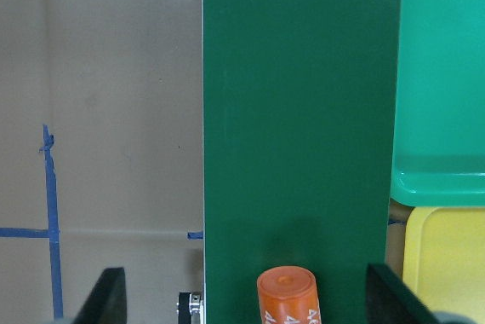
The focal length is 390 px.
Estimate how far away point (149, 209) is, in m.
0.396
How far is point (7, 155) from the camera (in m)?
0.393
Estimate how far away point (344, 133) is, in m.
0.303
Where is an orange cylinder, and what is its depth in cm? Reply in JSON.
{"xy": [287, 287], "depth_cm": 28.5}
